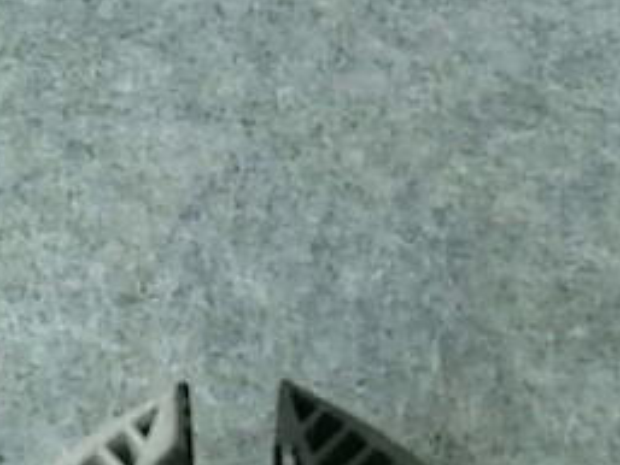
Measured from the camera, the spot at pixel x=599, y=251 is 25cm away.
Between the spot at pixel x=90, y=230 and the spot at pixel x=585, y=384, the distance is 11cm.
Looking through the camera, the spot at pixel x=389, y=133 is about 26cm away.
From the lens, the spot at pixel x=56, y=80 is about 25cm away.
